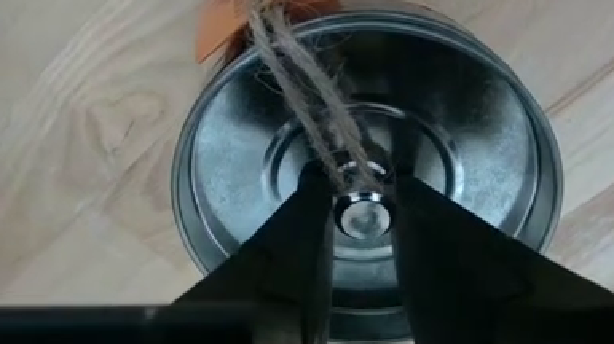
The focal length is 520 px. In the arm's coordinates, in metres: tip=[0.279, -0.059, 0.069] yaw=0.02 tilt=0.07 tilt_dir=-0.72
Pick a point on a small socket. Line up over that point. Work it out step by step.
Small socket: pixel (359, 214)
Going straight down, the gripper lands at: (354, 190)
Gap right in the picture ≈ -0.002 m
Gap up in the picture ≈ 0.005 m (as if seen from straight overhead; perspective puts the point's pixel below the landing spot)
Picture right, in the arm's axes = (cos(yaw), sin(yaw)) = (cos(0.02), sin(0.02)) = (1.000, 0.020)
Picture up, in the arm's axes = (-sin(yaw), cos(yaw)) = (-0.020, 1.000)
Move = gap right × picture right + gap up × picture up = -0.002 × (1.000, 0.020) + 0.005 × (-0.020, 1.000) = (-0.002, 0.005) m
Target = tip + move = (0.279, -0.059) + (-0.002, 0.005) = (0.277, -0.054) m
Length of the move = √((-0.002)² + 0.005²) = 0.005 m
Already lined up (within 0.02 m)? 0.005 < 0.02, so yes
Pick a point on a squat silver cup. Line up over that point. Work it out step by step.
Squat silver cup: pixel (367, 150)
Going straight down, the gripper lands at: (354, 190)
Gap right in the picture ≈ 0.000 m
Gap up in the picture ≈ 0.015 m
Picture right, in the arm's axes = (cos(yaw), sin(yaw)) = (cos(0.02), sin(0.02)) = (1.000, 0.020)
Picture up, in the arm's axes = (-sin(yaw), cos(yaw)) = (-0.020, 1.000)
Move = gap right × picture right + gap up × picture up = 0.000 × (1.000, 0.020) + 0.015 × (-0.020, 1.000) = (0.000, 0.015) m
Target = tip + move = (0.279, -0.059) + (0.000, 0.015) = (0.279, -0.044) m
Length of the move = √(0.000² + 0.015²) = 0.015 m
Already lined up (within 0.02 m)? 0.015 < 0.02, so yes
